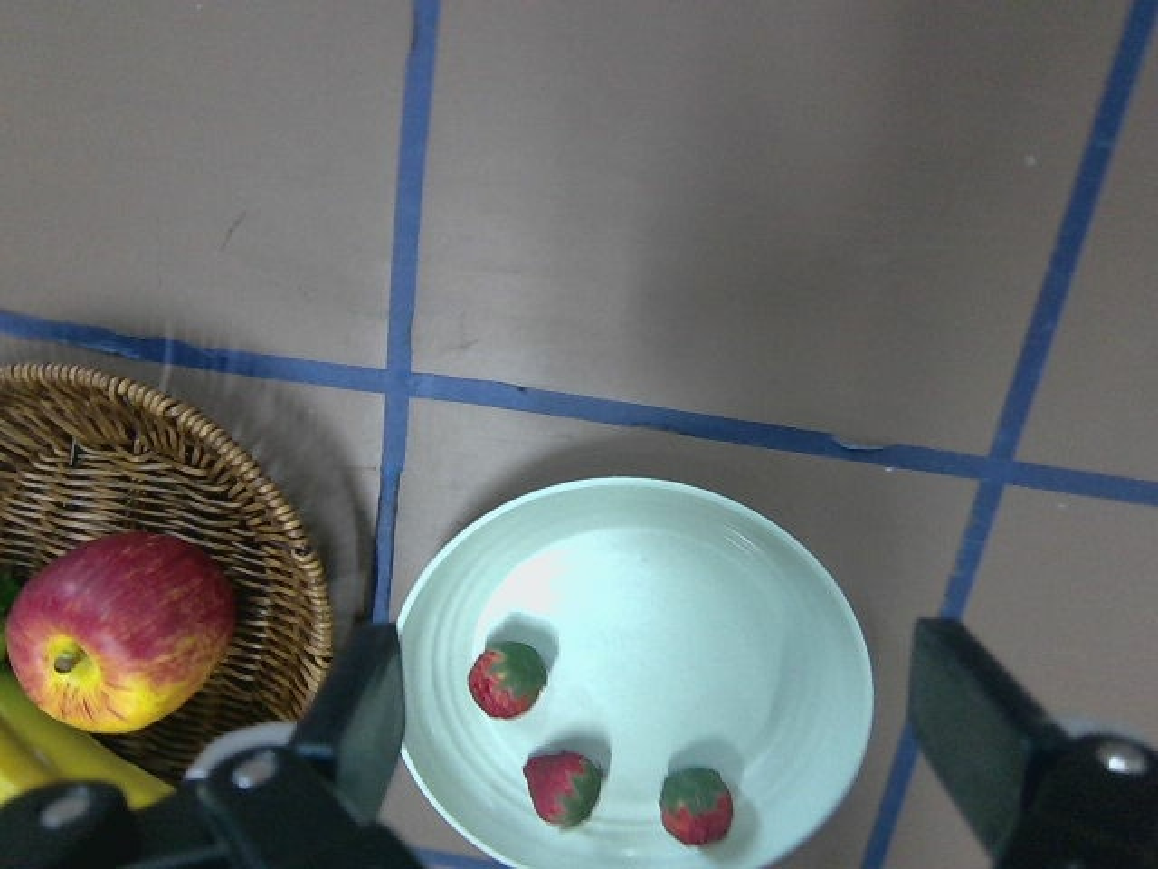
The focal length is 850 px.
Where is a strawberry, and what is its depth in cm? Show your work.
Location: (693, 797)
Endpoints: (661, 806), (731, 806)
Size in pixels = 731 - 661 = 70 px
Real size ≈ 2.9 cm
Depth = focal length * real size / size in pixels = 850 * 2.9 / 70 = 35.2 cm
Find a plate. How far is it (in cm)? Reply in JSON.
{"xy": [697, 641], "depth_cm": 35.1}
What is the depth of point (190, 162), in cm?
31.8
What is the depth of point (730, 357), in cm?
32.1
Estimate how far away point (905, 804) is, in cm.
37.6
